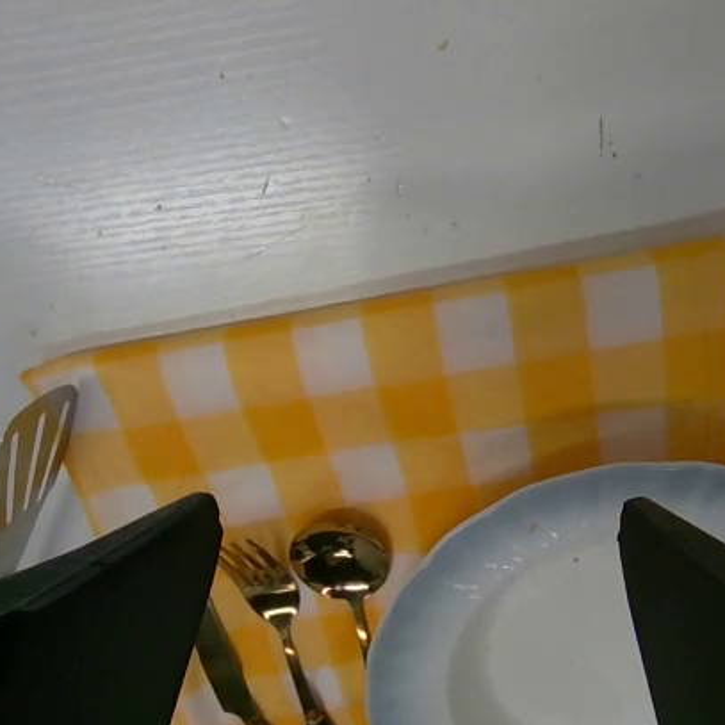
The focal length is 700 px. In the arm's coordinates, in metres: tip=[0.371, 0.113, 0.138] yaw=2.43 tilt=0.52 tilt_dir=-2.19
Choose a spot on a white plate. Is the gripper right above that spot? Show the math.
White plate: at (512, 708)
Going straight down, the gripper lands at: (444, 374)
Offset right in the picture ≈ 0.030 m
Offset up in the picture ≈ -0.154 m
Picture right, in the arm's axes = (cos(yaw), sin(yaw)) = (cos(2.43), sin(2.43)) = (-0.757, 0.653)
Picture up, in the arm's axes = (-sin(yaw), cos(yaw)) = (-0.653, -0.757)
Move = offset right × picture right + offset up × picture up = 0.030 × (-0.757, 0.653) + (-0.154) × (-0.653, -0.757) = (0.078, 0.136) m
Goal = tip + move = (0.371, 0.113) + (0.078, 0.136) = (0.449, 0.249) m
Distance to move = √(0.078² + 0.136²) = 0.157 m
Lined up (within 0.02 m)? 0.157 ≥ 0.02, so no
